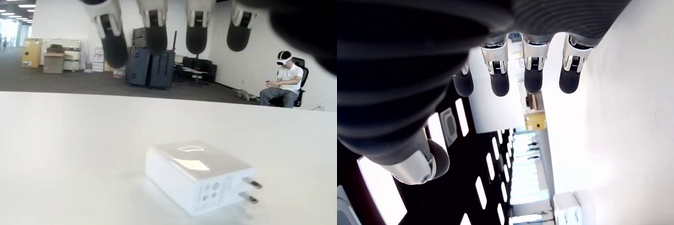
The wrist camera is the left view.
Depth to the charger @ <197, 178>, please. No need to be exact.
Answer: It's about 6 in away.
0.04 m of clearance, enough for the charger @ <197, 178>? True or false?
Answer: False.
